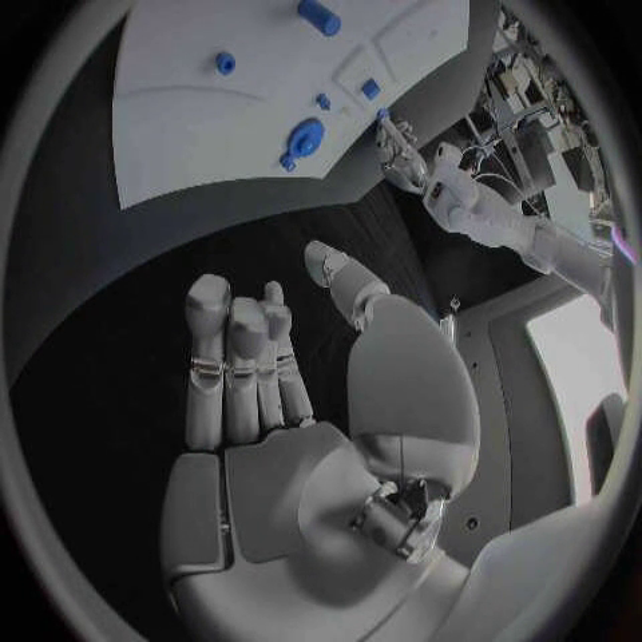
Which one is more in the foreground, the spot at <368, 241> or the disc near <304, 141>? the disc near <304, 141>
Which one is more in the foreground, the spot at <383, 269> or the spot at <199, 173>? the spot at <199, 173>
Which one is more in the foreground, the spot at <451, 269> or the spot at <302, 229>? the spot at <302, 229>
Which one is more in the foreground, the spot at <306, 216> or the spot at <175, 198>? the spot at <175, 198>
